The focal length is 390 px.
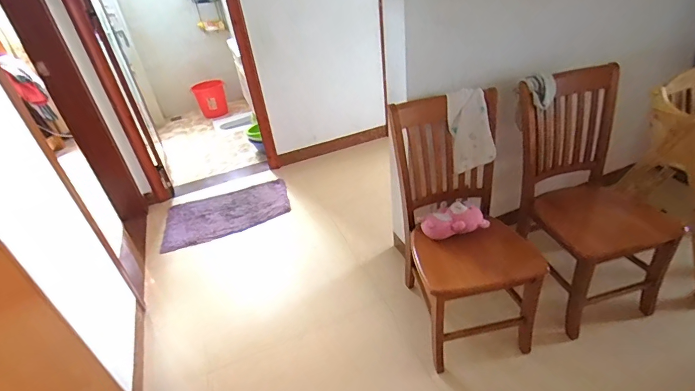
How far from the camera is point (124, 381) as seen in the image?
1.572m

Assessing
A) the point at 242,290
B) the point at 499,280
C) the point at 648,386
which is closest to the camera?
the point at 499,280

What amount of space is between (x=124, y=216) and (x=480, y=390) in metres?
2.265

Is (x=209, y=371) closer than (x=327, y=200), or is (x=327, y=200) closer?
(x=209, y=371)

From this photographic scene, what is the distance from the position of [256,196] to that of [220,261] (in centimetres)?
51.5

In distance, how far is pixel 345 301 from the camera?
69.89 inches

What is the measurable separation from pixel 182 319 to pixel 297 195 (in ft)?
3.184

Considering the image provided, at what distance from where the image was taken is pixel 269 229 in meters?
2.328

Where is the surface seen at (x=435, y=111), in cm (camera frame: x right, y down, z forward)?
(32.3, -31.0, 143.2)

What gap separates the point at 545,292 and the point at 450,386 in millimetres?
506

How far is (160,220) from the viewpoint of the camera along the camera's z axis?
8.055ft

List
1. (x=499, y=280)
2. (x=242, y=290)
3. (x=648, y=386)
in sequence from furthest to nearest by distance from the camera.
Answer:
(x=242, y=290)
(x=648, y=386)
(x=499, y=280)

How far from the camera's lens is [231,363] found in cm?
172.1

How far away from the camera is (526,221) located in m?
1.668

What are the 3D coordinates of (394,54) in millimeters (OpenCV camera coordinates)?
(162, -485, 1338)

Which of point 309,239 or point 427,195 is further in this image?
point 309,239

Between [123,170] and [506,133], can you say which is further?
[123,170]

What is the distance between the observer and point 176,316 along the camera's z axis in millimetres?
2168

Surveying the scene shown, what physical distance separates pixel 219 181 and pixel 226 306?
3.146 ft

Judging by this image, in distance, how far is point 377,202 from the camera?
230.9cm

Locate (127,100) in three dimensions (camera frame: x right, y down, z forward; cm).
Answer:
(-130.0, -56.3, 229.9)

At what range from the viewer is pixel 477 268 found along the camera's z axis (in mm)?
1306

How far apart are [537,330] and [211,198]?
207.4 cm
